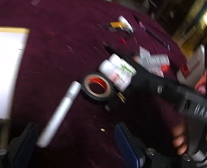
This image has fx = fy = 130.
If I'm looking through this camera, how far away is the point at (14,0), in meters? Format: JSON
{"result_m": 0.356}

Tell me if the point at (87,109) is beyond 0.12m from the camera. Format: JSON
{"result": true}

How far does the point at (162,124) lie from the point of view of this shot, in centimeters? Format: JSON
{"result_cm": 26.9}

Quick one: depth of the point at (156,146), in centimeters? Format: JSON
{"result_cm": 22.9}

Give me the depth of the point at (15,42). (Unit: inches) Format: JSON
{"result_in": 9.0}

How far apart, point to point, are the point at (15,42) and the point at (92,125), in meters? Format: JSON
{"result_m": 0.227}

